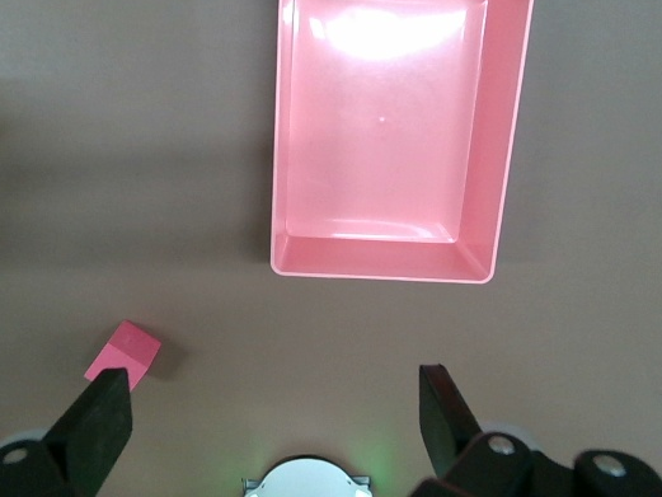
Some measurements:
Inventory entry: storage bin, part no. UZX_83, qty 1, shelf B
My fingers vs the pink tray located at (508, 127): how far apart, left to right (millimeters)? Return JSON. Count right as positive.
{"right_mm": 220}

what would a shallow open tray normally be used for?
holding or sorting small items

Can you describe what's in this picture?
A view from a gripper camera shows an empty pink rectangular tray and a small pink block on a plain grey surface, with black gripper fingers and a white rounded part along the bottom edge.

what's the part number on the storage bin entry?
UZX_83

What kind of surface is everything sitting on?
a plain, smooth grey surface

